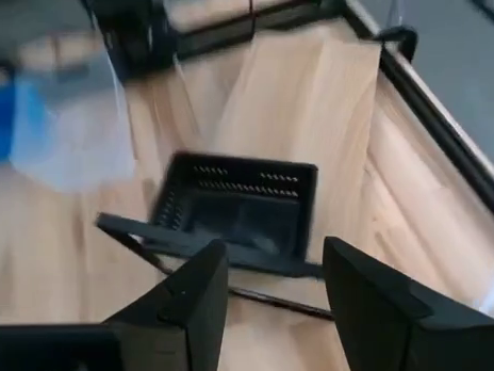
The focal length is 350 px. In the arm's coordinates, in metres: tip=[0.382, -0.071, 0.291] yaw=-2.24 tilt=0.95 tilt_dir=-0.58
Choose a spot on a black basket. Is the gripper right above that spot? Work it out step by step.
Black basket: at (239, 206)
Going straight down, the gripper lands at: (296, 367)
Gap right in the image ≈ -0.052 m
Gap up in the image ≈ 0.158 m
Image right, in the arm's axes = (cos(yaw), sin(yaw)) = (cos(-2.24), sin(-2.24)) = (-0.620, -0.784)
Image up, in the arm's axes = (-sin(yaw), cos(yaw)) = (0.784, -0.620)
Move = gap right · image right + gap up · image up = -0.052 · (-0.620, -0.784) + 0.158 · (0.784, -0.620) = (0.156, -0.057) m
Goal = tip + move = (0.382, -0.071) + (0.156, -0.057) = (0.538, -0.128) m
Length of the move = √(0.156² + (-0.057)²) = 0.166 m
Lined up (within 0.02 m)? 0.166 ≥ 0.02, so no
